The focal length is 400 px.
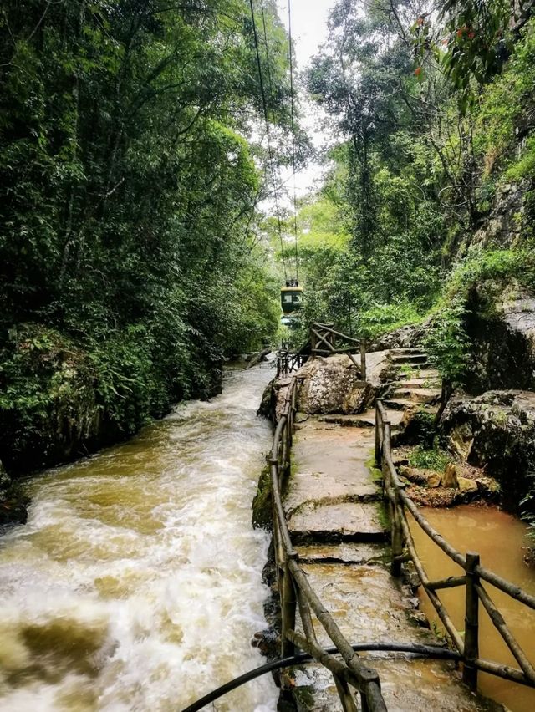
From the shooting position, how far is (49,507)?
6.39m

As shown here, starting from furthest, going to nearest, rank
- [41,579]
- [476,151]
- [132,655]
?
[476,151] > [41,579] > [132,655]

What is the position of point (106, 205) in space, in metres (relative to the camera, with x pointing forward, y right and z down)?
(10.44, -4.21, -3.95)

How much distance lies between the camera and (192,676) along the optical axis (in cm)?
353

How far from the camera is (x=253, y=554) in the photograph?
5273mm

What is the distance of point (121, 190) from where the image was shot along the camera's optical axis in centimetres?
1090

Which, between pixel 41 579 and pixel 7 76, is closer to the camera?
pixel 41 579

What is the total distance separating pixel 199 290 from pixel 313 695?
12.6m

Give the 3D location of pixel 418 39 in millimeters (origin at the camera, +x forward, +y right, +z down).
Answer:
(2703, 1023, -2146)

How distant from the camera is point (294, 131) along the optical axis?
18.5 meters

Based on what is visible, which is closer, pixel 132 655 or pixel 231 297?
pixel 132 655

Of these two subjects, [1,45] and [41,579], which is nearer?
[41,579]

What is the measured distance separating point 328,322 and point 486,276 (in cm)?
936

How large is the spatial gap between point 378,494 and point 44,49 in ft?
34.2

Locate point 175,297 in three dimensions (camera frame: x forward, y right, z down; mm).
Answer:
(11555, -2678, -1709)

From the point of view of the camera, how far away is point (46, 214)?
26.0ft

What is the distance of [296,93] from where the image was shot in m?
17.8

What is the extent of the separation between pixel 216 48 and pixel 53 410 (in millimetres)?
10726

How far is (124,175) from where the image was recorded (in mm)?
10633

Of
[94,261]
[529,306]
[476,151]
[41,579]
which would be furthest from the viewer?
[476,151]

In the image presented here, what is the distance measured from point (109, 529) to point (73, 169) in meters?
6.85

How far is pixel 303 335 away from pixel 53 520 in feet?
47.4

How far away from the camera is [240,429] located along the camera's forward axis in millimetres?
11133
